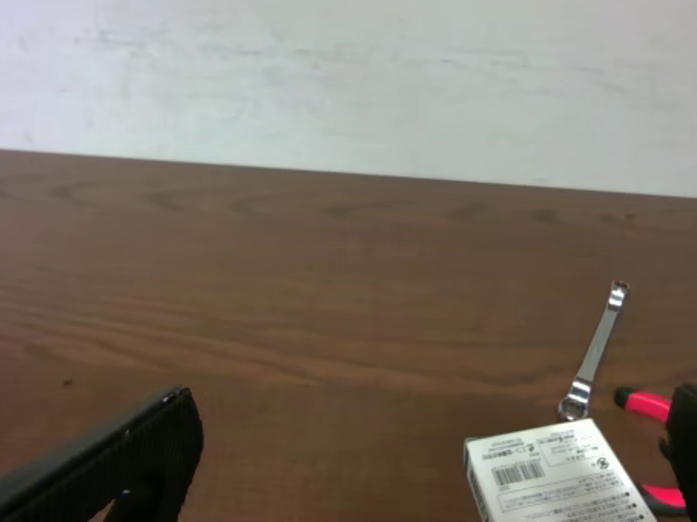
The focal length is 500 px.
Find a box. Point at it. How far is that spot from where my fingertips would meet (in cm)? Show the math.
Where the fingertips would meet: at (422, 426), depth ≈ 9.5 cm
Box: at (545, 475), depth ≈ 25.0 cm
Ahead = object depth - fingertip depth = 25.0 - 9.5 = 15.5 cm
Right of the fingertips ≈ 6.2 cm
Down from the fingertips ≈ 8.2 cm
Total distance = √(ahead² + right² + down²) = √(15.5² + 6.2² + 8.2²) = 18.6 cm
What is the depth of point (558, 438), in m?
0.27
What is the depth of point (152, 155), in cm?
62.9
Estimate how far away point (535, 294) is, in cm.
42.2
